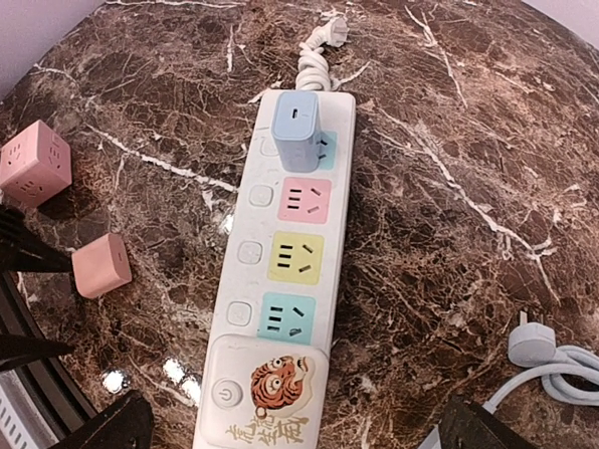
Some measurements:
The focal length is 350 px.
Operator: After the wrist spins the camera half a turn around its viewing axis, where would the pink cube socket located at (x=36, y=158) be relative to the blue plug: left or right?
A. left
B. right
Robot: B
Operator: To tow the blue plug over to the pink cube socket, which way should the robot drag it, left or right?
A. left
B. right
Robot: A
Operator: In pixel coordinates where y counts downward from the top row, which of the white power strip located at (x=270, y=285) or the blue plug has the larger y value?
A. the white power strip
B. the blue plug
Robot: A
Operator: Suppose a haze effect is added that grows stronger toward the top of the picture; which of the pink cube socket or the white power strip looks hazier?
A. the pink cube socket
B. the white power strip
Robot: A
